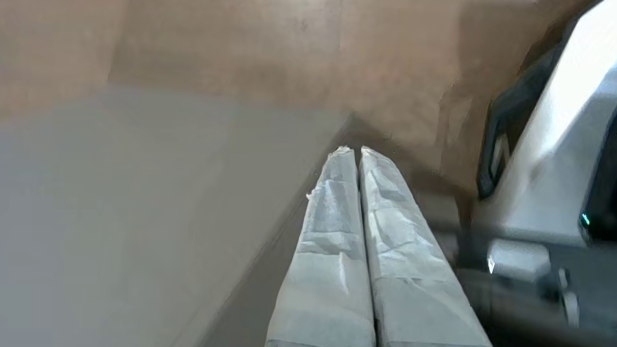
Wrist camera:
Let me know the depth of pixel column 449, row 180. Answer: 0.905m
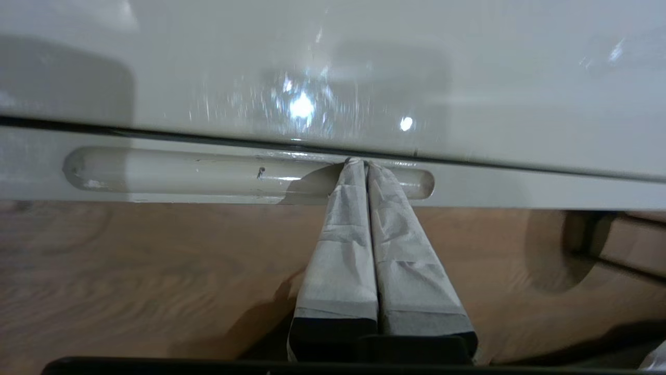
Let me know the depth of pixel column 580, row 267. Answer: 1.237m
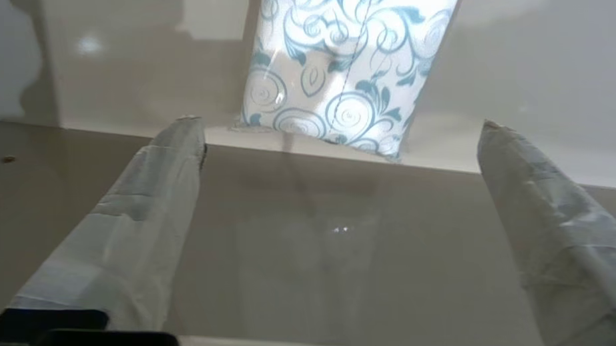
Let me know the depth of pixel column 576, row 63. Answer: 0.280m
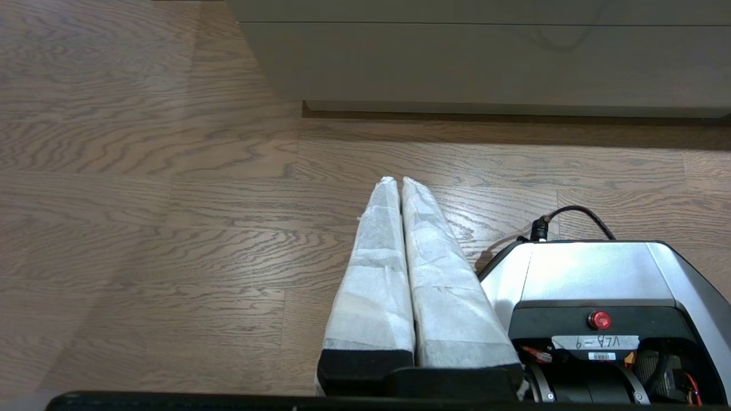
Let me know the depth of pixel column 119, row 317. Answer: 0.861m
